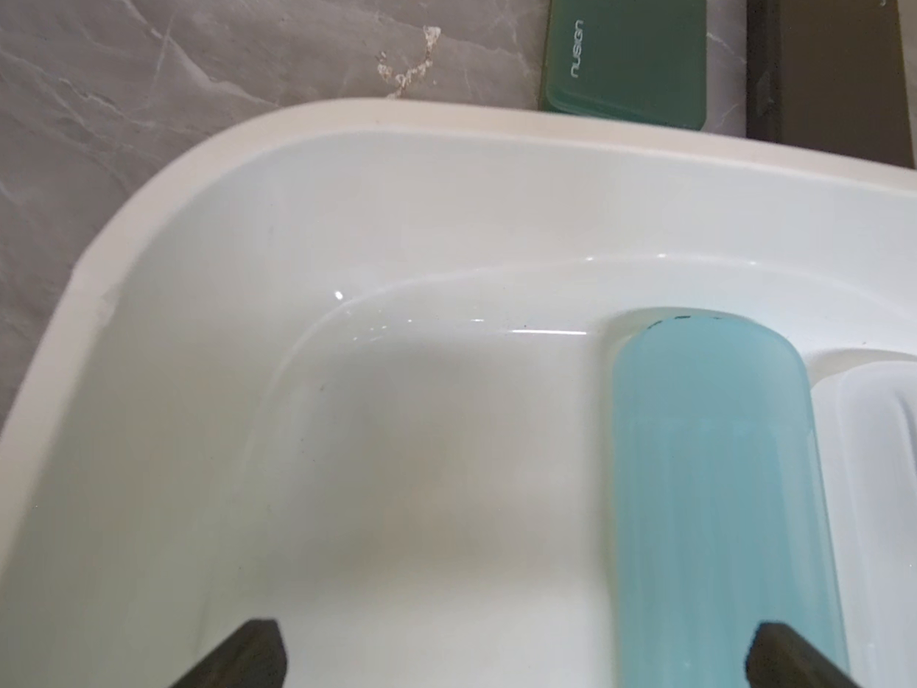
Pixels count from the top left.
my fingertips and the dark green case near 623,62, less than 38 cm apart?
yes
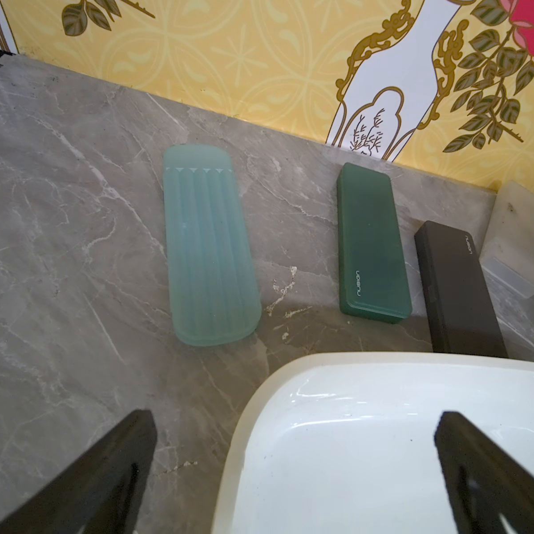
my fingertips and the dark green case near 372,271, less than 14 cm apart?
no
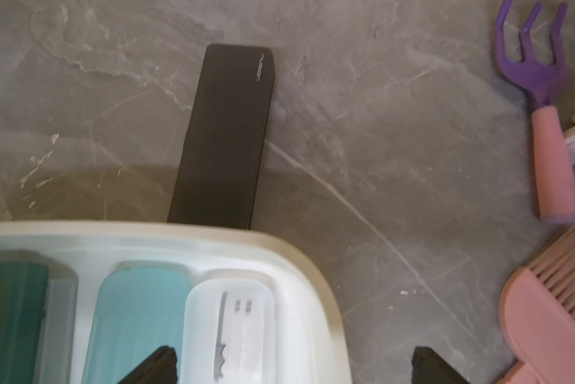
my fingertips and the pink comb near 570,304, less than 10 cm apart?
no
